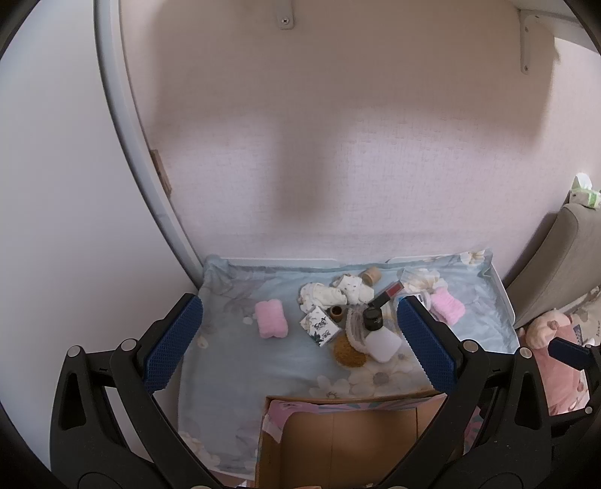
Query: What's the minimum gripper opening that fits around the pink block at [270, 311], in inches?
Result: My estimate is 2.1 in.
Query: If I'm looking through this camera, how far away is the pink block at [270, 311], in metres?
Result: The camera is 0.438 m from the pink block at [270, 311].
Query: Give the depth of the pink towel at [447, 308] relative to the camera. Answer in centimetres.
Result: 39.0 cm.
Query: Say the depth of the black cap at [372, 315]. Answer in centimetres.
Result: I'd estimate 38.0 cm.
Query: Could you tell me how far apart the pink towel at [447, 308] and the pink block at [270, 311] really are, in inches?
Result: My estimate is 14.4 in.
